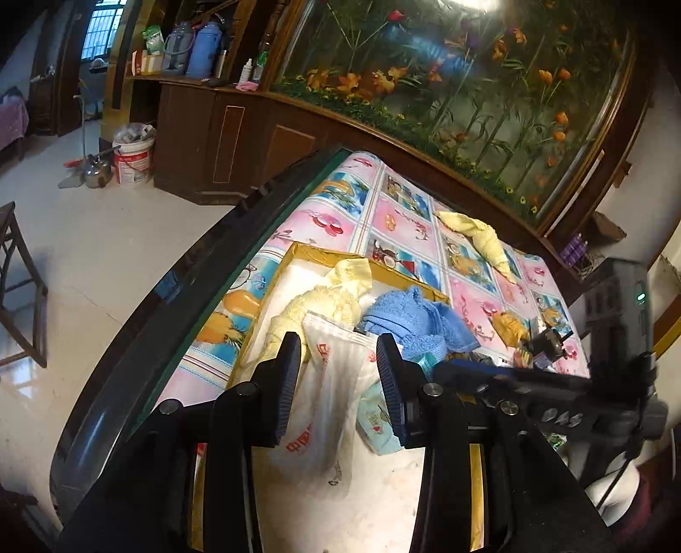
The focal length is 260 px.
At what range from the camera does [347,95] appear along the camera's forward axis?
107.1cm

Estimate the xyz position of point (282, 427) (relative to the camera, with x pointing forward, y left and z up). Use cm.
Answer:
(6.8, 1.6, -4.4)

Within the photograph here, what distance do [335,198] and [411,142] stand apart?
41.26 inches

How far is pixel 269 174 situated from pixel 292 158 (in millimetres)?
177

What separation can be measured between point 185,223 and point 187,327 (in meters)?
1.328

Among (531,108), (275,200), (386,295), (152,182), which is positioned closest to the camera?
(386,295)

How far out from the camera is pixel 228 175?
4.440 feet

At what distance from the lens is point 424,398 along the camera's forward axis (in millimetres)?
75

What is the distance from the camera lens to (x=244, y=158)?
1.315m

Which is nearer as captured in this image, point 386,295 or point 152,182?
point 386,295

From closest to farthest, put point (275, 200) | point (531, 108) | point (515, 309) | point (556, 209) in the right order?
point (275, 200) < point (515, 309) < point (531, 108) < point (556, 209)

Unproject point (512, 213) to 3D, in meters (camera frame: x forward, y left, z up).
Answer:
(1.235, -1.008, 0.372)

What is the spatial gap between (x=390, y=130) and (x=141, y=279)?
138.8 centimetres

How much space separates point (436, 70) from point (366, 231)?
1153mm

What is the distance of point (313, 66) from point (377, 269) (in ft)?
4.299

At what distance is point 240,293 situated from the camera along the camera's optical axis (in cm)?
22.9

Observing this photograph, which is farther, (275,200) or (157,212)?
(157,212)

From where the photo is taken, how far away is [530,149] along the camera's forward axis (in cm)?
103.9

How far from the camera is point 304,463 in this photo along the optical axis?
0.124 metres

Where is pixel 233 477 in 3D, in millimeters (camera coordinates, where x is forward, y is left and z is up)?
(42, 23, -44)

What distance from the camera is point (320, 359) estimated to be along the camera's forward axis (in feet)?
0.541

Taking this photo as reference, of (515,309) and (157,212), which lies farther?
(157,212)

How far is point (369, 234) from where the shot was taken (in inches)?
15.12
